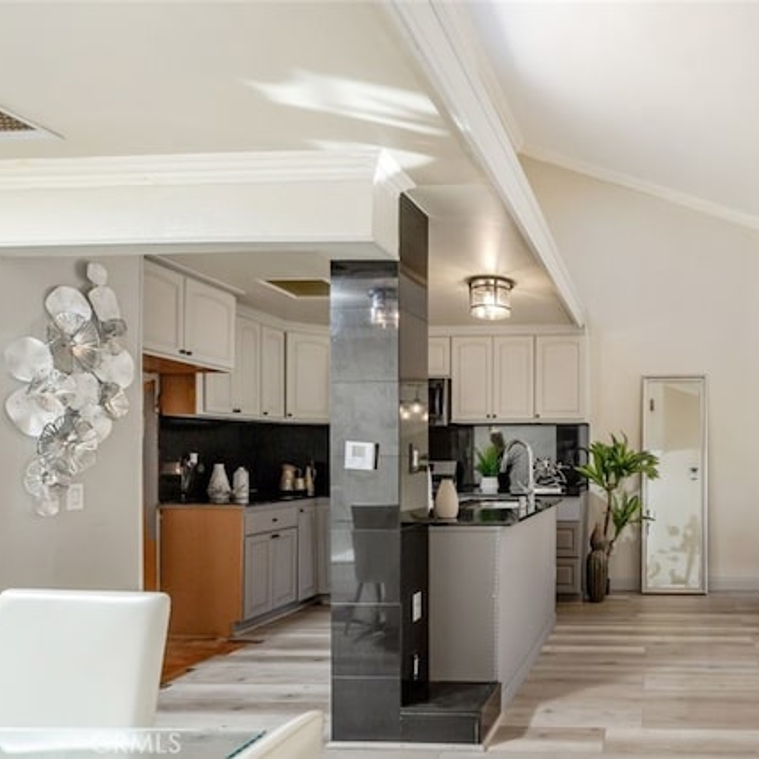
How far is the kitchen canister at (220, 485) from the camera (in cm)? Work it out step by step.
Endpoints: (219, 463), (219, 503)
Real size: about 28.6 cm
Size in the image = 503 - 463 = 40 px
Focal length: about 940 px
Depth = focal length * real size / size in the image = 940 * 28.6 / 40 = 672.1 cm
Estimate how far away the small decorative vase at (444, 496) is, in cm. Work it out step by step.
Endpoints: (446, 478), (446, 519)
Real size: about 20.5 cm
Size in the image = 519 - 478 = 41 px
Depth = focal length * real size / size in the image = 940 * 20.5 / 41 = 470.0 cm
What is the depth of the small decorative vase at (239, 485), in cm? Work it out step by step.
Endpoints: (241, 466), (241, 504)
Real size: about 28.1 cm
Size in the image = 504 - 466 = 38 px
Depth = focal length * real size / size in the image = 940 * 28.1 / 38 = 695.1 cm
